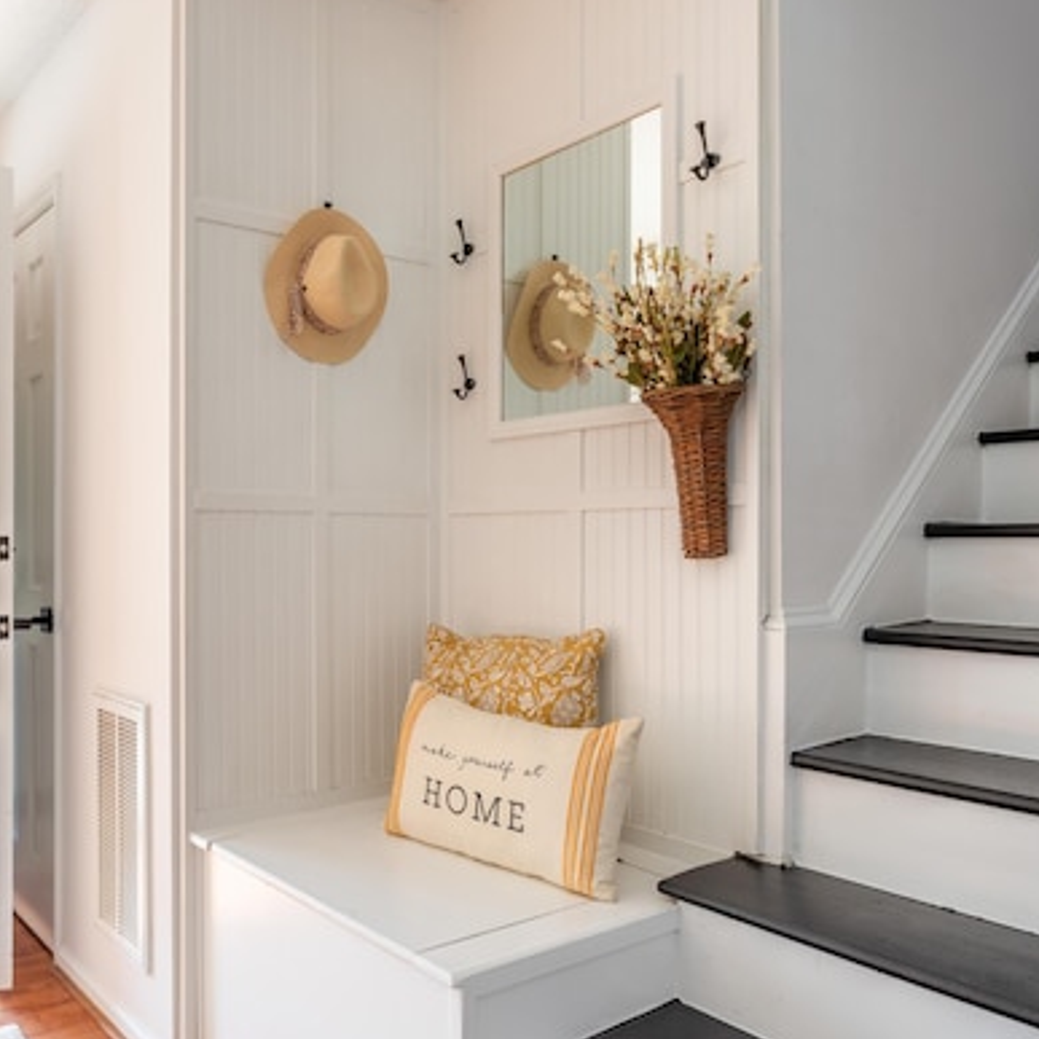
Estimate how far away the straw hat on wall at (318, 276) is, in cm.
223.8
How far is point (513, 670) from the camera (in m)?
2.033
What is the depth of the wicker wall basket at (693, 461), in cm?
174.5
